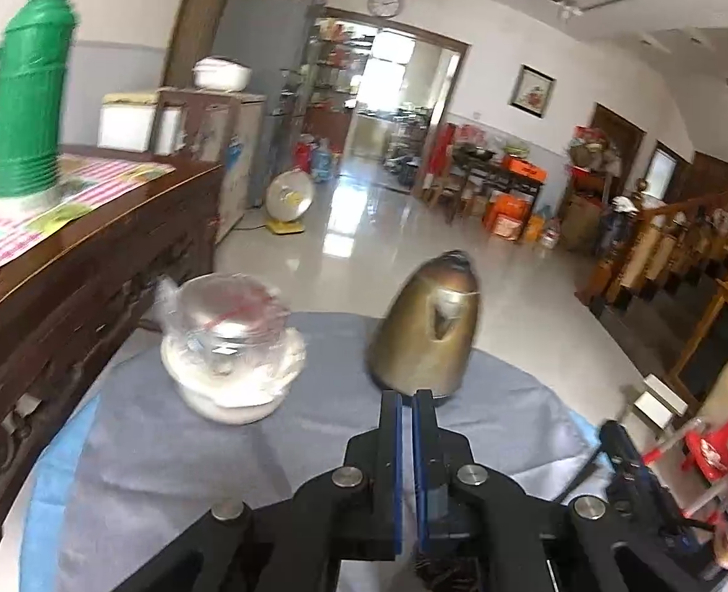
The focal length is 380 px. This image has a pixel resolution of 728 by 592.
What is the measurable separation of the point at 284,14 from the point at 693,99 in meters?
5.018

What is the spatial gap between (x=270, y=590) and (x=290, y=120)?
3.496 m

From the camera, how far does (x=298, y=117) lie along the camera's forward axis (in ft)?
11.070

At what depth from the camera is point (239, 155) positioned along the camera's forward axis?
212.3 centimetres

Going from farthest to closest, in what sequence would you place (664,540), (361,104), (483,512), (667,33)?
1. (361,104)
2. (667,33)
3. (664,540)
4. (483,512)

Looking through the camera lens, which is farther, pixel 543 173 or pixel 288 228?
pixel 543 173

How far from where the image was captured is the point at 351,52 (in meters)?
3.781

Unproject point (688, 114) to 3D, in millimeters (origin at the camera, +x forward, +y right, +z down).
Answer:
(3359, 4401, -2603)

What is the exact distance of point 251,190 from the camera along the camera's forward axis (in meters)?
2.648

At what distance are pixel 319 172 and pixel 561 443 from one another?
3868 mm

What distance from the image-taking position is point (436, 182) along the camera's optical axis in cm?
427.5

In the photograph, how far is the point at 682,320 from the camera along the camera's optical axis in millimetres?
2157

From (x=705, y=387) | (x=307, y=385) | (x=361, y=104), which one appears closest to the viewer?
(x=307, y=385)

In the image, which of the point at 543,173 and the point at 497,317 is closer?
the point at 497,317

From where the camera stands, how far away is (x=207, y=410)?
0.444 m

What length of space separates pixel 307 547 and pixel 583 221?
5023mm

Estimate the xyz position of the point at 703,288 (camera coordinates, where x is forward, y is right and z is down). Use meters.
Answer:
(2.284, 2.883, -0.086)

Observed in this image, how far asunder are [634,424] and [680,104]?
4856mm

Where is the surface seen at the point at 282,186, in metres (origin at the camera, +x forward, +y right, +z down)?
(2.415, -0.548, -0.726)

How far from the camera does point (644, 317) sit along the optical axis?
94.12 inches

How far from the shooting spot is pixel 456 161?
396.8 centimetres

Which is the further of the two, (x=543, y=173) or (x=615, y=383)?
(x=543, y=173)

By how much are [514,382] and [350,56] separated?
433.1 cm
